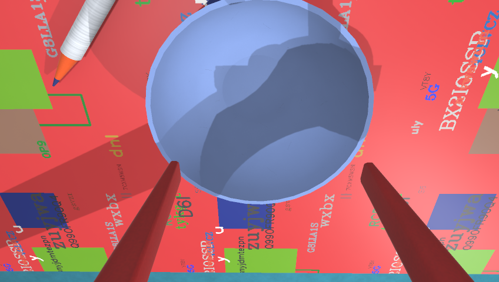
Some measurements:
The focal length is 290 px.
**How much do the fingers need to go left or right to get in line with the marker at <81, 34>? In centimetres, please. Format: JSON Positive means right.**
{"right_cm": -12.4}

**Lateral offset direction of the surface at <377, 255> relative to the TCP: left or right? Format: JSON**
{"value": "right"}

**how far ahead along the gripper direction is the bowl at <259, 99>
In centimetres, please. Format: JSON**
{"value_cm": 10.7}

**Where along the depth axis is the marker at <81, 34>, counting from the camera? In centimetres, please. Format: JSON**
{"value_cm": 19.7}

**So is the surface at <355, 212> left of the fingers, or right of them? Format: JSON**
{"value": "right"}

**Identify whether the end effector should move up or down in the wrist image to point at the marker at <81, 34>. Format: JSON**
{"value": "up"}

